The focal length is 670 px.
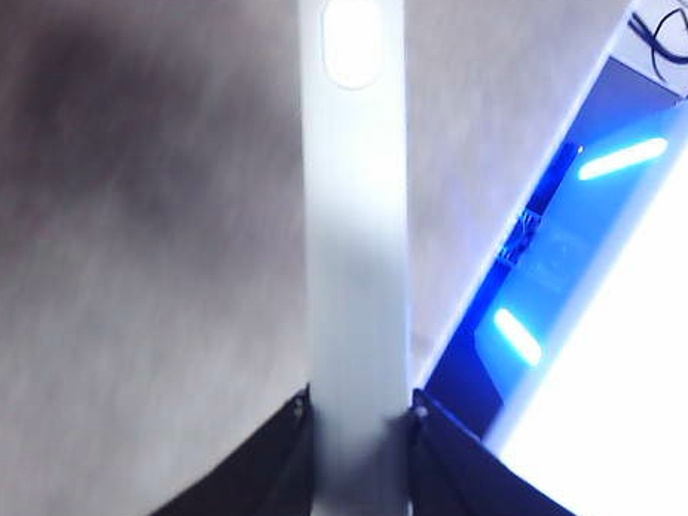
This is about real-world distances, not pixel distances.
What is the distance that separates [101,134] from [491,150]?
0.136 meters

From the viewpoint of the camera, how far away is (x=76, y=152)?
0.773 feet

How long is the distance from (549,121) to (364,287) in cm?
15.4

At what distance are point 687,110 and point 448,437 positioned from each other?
7.73 inches

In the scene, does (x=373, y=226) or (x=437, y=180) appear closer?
(x=373, y=226)

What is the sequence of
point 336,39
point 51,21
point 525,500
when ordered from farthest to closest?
point 51,21, point 336,39, point 525,500

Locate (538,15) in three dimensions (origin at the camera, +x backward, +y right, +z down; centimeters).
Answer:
(-23.6, 6.8, -8.4)

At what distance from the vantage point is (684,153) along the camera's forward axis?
0.789 feet

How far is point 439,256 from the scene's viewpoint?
0.243 metres

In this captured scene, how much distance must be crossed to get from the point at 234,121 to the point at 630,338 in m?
0.164

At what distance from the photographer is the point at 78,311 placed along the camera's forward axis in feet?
0.792

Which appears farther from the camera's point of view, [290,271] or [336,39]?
[290,271]

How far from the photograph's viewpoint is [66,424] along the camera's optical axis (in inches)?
9.65

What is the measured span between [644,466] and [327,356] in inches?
7.61

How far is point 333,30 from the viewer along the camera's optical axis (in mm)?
110

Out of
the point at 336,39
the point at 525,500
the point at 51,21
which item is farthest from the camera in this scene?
the point at 51,21

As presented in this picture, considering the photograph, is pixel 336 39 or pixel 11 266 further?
pixel 11 266

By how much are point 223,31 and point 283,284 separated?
0.293 feet

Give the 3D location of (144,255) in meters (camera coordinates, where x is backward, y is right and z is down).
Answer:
(-0.240, -0.070, -0.001)

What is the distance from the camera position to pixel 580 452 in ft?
0.826

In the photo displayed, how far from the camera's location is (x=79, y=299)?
241 millimetres

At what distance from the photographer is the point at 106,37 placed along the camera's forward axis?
23.3 cm

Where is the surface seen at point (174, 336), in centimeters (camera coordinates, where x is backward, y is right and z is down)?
(-24.3, -6.1, 2.8)
